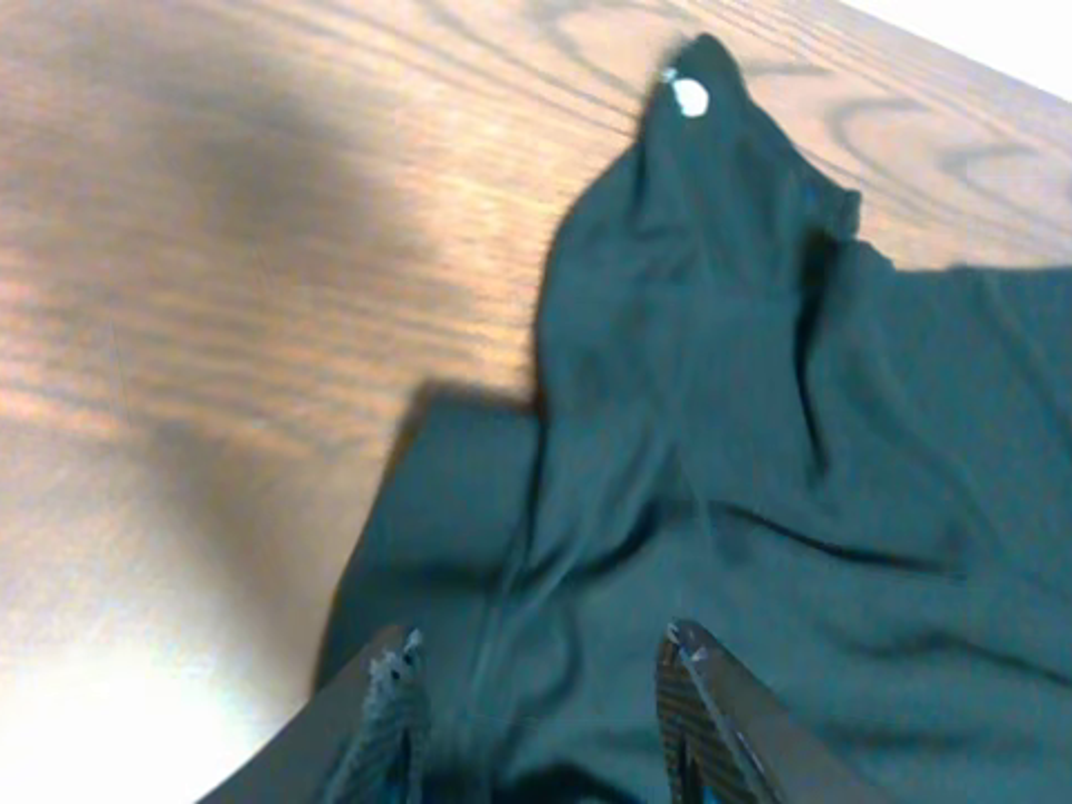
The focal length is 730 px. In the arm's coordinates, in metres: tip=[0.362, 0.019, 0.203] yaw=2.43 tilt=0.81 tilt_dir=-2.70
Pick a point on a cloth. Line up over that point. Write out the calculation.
Cloth: pixel (834, 465)
Spot straight below the gripper: (324, 617)
Error right in the image ≈ 0.268 m
Error up in the image ≈ 0.082 m
Image right, in the arm's axes = (cos(yaw), sin(yaw)) = (cos(2.43), sin(2.43)) = (-0.757, 0.653)
Image up, in the arm's axes = (-sin(yaw), cos(yaw)) = (-0.653, -0.757)
Move = error right × image right + error up × image up = 0.268 × (-0.757, 0.653) + 0.082 × (-0.653, -0.757) = (-0.256, 0.113) m
New position = tip + move = (0.362, 0.019) + (-0.256, 0.113) = (0.106, 0.132) m
Length of the move = √((-0.256)² + 0.113²) = 0.280 m
Lined up to begin with (within 0.02 m)? 0.280 ≥ 0.02, so no
